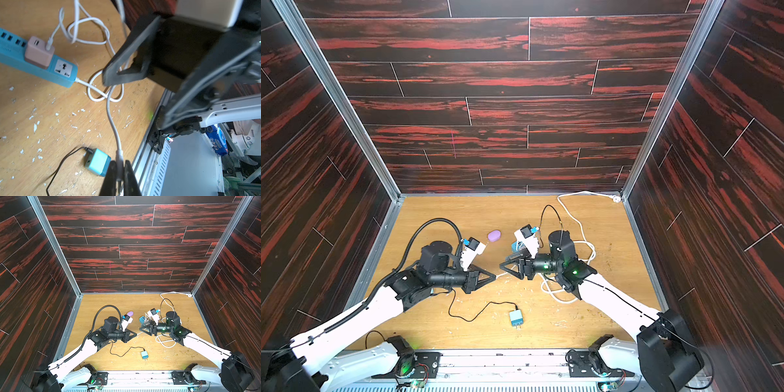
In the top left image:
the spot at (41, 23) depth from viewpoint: 292 millimetres.
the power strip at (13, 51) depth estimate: 203 millimetres.
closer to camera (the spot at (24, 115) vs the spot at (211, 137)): The spot at (24, 115).
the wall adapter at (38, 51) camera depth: 196 millimetres.
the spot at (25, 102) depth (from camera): 217 millimetres.
